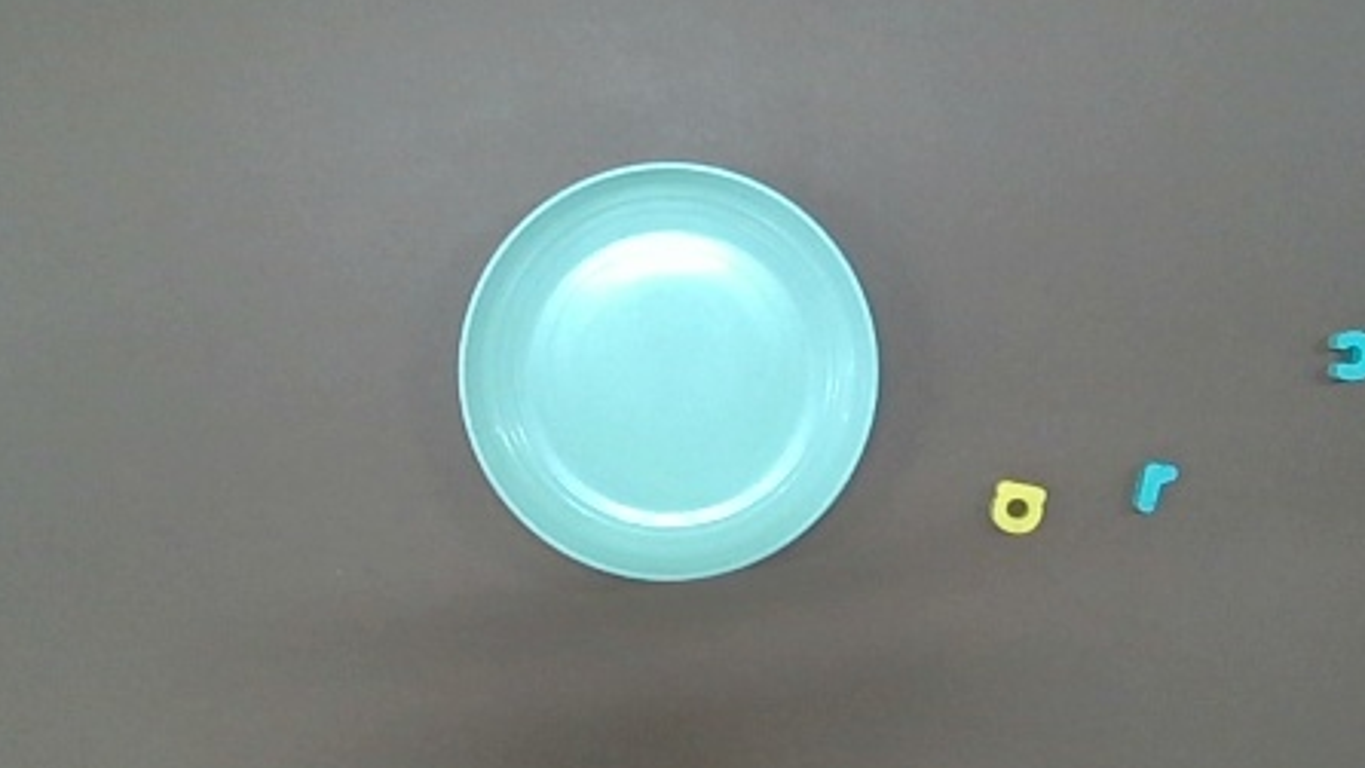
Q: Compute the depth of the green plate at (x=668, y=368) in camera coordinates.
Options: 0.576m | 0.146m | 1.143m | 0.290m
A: 0.576m
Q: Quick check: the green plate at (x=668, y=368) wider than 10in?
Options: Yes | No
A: No
